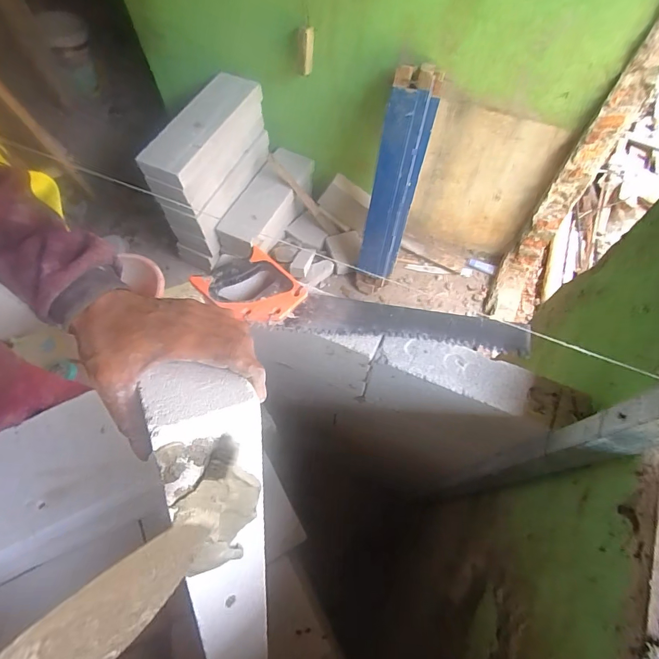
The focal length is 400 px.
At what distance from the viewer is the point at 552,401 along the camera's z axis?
0.56 metres

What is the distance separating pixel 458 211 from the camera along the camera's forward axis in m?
2.10

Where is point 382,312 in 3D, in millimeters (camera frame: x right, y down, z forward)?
(81, -26, 607)

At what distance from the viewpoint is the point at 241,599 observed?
1.417 feet

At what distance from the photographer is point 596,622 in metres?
0.39

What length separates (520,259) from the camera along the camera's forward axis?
6.749ft

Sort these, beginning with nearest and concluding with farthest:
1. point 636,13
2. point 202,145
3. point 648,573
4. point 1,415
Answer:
1. point 648,573
2. point 1,415
3. point 636,13
4. point 202,145

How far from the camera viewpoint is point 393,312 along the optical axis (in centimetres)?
60.7

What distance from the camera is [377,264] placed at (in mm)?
1914

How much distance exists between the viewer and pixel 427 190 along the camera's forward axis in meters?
2.06

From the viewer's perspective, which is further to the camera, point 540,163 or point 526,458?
point 540,163

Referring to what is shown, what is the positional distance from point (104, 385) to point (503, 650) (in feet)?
2.00

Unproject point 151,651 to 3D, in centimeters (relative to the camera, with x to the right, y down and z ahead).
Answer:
(-30.9, 55.9, 69.5)

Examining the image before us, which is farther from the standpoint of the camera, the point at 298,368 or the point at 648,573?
the point at 298,368

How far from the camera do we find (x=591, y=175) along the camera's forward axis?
1.67 meters

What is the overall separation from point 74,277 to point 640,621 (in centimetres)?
53.5

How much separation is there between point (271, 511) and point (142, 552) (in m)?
0.66

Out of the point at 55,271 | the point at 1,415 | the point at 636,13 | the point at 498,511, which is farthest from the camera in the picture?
the point at 636,13

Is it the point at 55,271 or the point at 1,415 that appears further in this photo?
the point at 1,415

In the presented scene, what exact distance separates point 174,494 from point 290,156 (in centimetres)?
212.2

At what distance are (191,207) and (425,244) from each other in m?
1.27

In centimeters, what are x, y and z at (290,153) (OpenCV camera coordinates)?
(-20.8, -94.1, 214.3)

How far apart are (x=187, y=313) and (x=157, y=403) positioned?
0.08 meters
